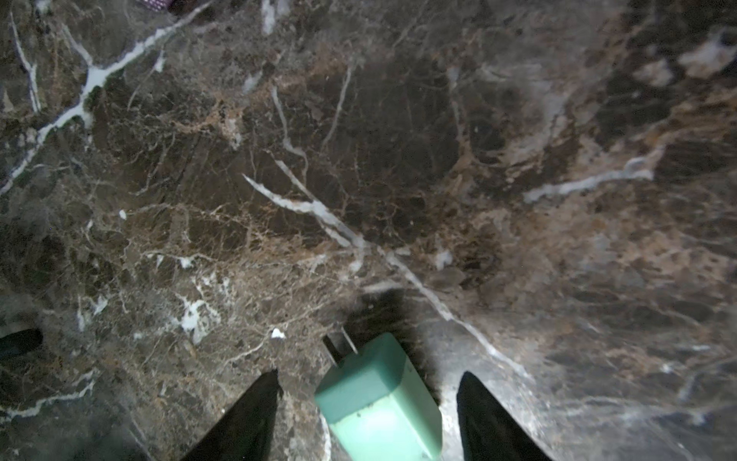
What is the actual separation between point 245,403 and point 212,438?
12 millimetres

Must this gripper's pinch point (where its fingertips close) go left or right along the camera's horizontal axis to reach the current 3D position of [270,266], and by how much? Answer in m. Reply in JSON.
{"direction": "left", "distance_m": 0.054}

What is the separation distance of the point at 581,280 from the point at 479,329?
44mm

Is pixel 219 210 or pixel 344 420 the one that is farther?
pixel 219 210

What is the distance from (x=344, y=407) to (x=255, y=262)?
0.281 feet

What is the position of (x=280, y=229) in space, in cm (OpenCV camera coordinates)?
(-4.6, -0.2, 14.2)

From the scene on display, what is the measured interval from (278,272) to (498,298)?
0.112 m

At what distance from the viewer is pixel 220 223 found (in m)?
0.153

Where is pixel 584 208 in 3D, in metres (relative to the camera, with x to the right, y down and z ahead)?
(0.086, -0.010, 0.101)

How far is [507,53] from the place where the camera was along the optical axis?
10.3 cm

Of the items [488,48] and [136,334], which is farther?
[136,334]

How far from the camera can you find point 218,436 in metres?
0.065

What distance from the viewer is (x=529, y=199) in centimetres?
10.6

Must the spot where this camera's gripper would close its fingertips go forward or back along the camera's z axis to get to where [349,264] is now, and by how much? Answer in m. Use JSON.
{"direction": "forward", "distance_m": 0.037}

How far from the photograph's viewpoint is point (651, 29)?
3.56 inches

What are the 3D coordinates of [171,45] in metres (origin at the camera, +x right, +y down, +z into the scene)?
(-0.113, -0.103, 0.151)

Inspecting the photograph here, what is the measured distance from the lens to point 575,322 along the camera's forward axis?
106 millimetres

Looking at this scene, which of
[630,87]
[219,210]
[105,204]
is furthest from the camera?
[105,204]

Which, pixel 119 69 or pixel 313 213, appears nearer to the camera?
pixel 313 213

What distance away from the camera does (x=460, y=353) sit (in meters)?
0.121

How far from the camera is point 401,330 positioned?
0.128m

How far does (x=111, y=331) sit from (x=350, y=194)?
21.2cm

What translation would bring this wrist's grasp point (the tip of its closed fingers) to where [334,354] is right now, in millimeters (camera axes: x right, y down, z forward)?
(-15, 3, 29)

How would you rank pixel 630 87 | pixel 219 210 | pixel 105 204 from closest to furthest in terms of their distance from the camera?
1. pixel 630 87
2. pixel 219 210
3. pixel 105 204

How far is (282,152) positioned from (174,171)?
0.255 feet

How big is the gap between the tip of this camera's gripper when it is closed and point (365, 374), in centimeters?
1.2

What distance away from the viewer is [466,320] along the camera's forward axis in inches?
4.66
